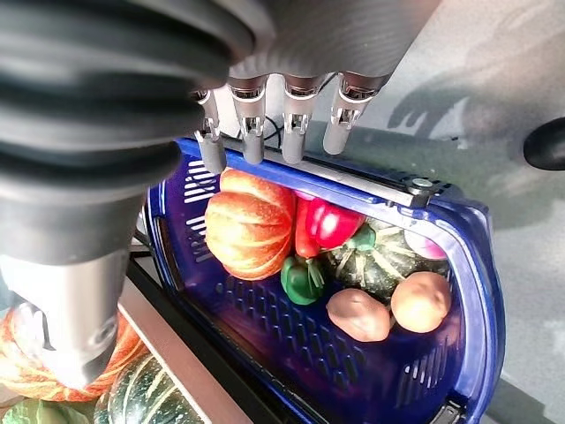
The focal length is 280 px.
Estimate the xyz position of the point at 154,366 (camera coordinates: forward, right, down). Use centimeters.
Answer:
(40.7, -16.6, 20.1)

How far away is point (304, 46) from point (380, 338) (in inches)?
16.34

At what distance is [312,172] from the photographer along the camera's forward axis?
0.23 metres

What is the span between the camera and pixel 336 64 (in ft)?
0.28

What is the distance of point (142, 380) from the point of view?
0.40 meters

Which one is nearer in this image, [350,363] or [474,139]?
[350,363]

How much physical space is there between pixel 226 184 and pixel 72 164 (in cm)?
39.2

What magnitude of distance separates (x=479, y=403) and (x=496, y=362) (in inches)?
1.38

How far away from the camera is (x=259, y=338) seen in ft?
1.42

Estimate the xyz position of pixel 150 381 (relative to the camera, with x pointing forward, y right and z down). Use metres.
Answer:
(0.393, -0.166, 0.215)

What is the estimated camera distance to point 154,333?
16.48 inches

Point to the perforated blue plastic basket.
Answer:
[458, 291]

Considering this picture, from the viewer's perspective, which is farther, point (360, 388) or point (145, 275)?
point (145, 275)

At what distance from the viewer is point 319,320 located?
0.46 metres

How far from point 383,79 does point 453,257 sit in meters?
0.15

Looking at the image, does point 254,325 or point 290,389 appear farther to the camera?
point 254,325

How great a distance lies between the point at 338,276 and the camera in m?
0.46

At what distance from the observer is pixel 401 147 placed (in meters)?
0.51
